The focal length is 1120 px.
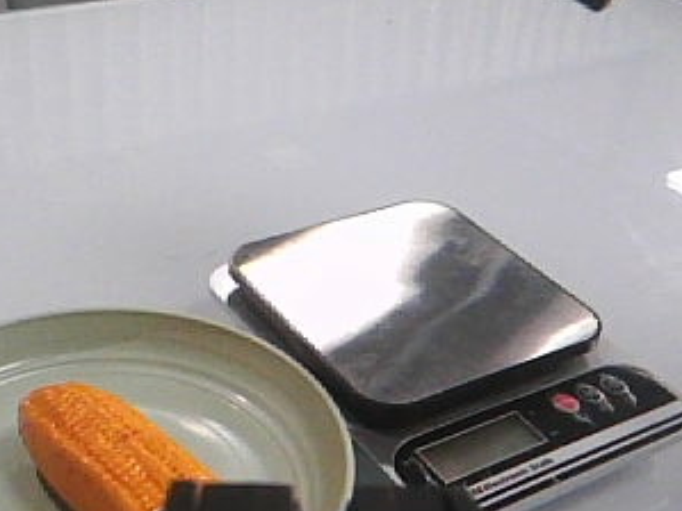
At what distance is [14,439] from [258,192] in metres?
0.266

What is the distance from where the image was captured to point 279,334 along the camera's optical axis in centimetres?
50.8

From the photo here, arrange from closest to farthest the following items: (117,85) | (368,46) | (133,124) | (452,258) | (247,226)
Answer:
(452,258), (247,226), (133,124), (117,85), (368,46)

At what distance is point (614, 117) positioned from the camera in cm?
82.4

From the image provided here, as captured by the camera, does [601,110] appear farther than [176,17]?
No

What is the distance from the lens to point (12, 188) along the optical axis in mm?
673

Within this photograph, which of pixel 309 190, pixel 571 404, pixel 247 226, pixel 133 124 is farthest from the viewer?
pixel 133 124

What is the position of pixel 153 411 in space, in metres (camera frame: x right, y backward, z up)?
(-0.082, -0.486, -0.068)

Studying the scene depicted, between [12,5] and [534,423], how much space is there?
89.2 centimetres

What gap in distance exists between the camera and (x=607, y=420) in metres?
0.480

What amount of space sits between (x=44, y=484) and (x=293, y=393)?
109 mm

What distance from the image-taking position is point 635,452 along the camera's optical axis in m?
0.467

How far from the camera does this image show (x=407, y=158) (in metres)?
0.742

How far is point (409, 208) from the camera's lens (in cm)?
60.1

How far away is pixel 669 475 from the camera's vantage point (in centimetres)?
49.1

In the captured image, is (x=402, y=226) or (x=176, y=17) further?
(x=176, y=17)

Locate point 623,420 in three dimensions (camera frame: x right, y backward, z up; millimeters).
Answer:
(122, -481, -71)

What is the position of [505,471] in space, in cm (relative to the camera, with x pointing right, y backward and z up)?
(6.6, -44.7, -8.7)

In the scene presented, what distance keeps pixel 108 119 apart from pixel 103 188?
98 mm

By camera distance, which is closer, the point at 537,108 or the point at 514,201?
the point at 514,201

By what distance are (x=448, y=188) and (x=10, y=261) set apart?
0.273m

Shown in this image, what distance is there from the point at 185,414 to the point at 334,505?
10.1cm

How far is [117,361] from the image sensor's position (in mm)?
509
